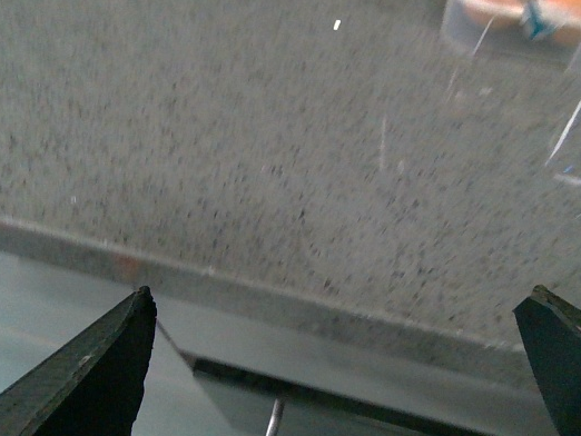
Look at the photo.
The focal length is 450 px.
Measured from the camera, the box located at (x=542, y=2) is 23.1 cm away.
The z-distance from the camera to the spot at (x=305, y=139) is 23.0 cm.
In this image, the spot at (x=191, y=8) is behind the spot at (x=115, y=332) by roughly 21.6 cm.
